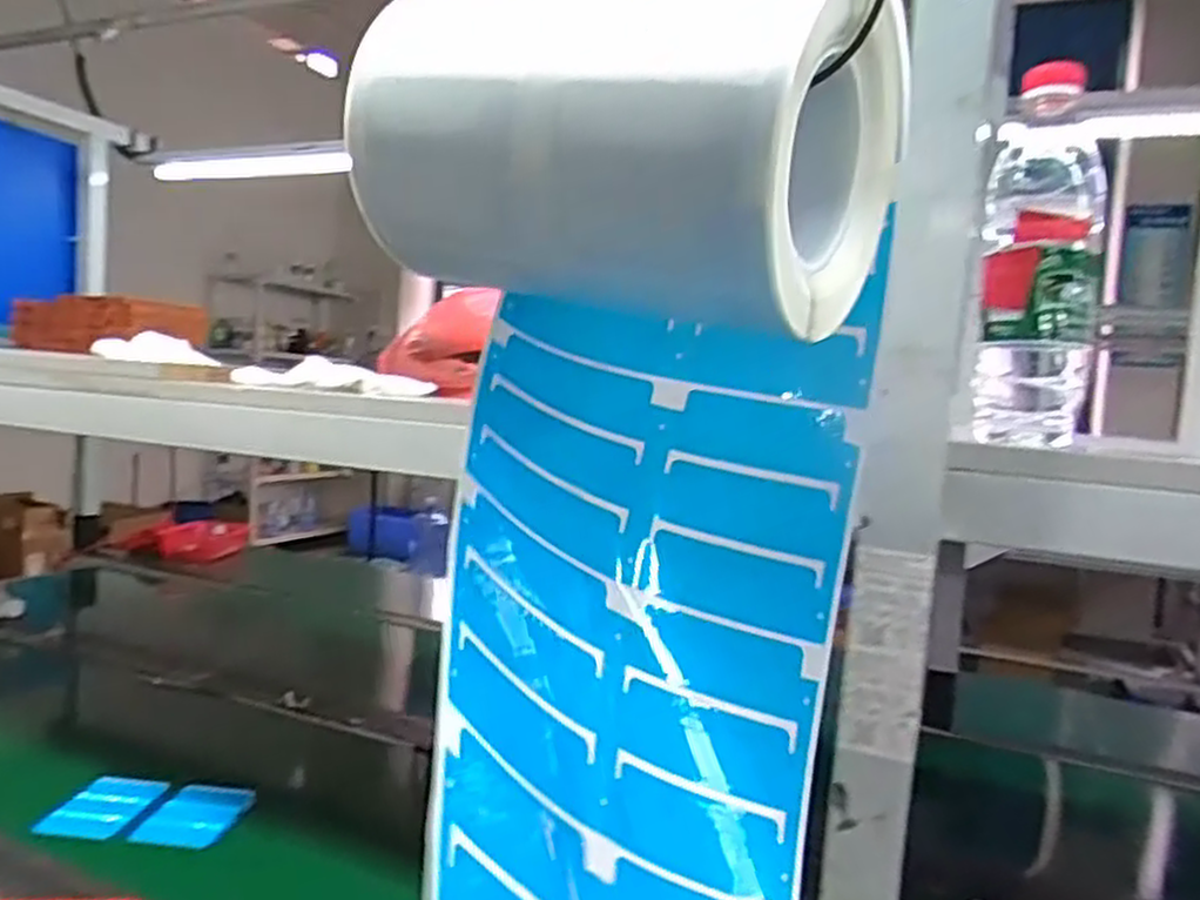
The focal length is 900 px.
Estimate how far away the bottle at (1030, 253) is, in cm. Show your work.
Edges: (1056, 60), (1028, 446)
Physical size ≈ 23.0 cm
Apparent size = √((1056 − 1028)² + (446 − 60)²) = 387 px
Depth = focal length × physical size ÷ apparent size = 900 × 23.0 ÷ 387 = 53.5 cm
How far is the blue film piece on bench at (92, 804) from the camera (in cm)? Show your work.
Edges: (31, 831), (168, 785)
Physical size ≈ 15.7 cm
Apparent size = √((168 − 31)² + (831 − 785)²) = 145 px
Depth = focal length × physical size ÷ apparent size = 900 × 15.7 ÷ 145 = 97.4 cm
